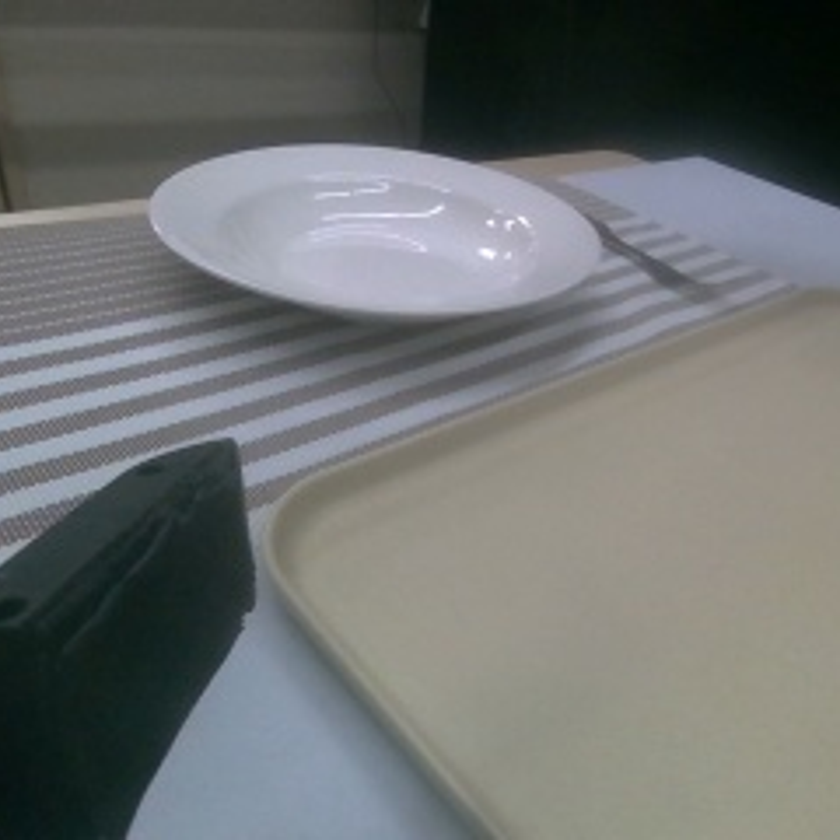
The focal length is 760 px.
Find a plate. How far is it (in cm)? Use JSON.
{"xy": [362, 232], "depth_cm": 41.9}
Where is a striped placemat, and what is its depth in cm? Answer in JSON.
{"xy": [33, 355], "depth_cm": 28.6}
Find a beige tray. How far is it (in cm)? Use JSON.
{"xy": [614, 582], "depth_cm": 23.3}
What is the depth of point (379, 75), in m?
1.684
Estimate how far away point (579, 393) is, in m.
0.314
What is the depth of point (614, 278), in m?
0.439
